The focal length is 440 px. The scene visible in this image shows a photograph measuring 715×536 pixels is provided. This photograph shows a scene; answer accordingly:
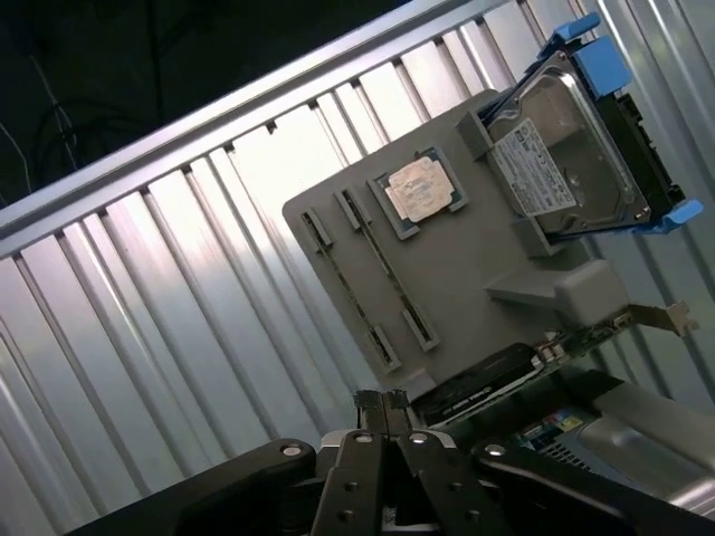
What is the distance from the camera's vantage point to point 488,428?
1.210 ft

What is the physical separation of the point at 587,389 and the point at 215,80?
3.803 feet

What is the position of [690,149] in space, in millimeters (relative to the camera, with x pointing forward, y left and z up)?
(382, -294, 110)

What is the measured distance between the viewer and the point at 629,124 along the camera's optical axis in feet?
0.723

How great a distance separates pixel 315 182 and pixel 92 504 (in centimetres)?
33.2

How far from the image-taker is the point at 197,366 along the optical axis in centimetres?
37.0

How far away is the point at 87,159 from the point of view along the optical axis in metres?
1.195

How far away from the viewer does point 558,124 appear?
246 mm

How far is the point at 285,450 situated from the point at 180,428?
313 millimetres

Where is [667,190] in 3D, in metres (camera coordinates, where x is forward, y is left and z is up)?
(0.221, -0.158, 0.042)

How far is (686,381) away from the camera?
1.255 ft

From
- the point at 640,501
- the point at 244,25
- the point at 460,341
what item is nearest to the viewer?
the point at 640,501

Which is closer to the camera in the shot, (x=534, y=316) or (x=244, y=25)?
(x=534, y=316)

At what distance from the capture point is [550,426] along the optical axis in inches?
13.59

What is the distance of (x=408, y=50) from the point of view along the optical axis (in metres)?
0.372

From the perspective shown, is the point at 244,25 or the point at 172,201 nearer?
the point at 172,201

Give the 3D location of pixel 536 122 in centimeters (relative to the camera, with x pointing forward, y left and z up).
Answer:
(26.4, -10.9, 9.2)

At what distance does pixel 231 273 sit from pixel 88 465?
8.02 inches

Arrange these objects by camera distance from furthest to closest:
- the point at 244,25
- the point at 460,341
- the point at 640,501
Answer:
the point at 244,25, the point at 460,341, the point at 640,501

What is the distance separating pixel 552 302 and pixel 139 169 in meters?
0.334

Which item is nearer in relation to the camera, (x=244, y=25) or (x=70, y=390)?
(x=70, y=390)

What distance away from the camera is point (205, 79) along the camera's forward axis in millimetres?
1162

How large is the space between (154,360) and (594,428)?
0.350 m
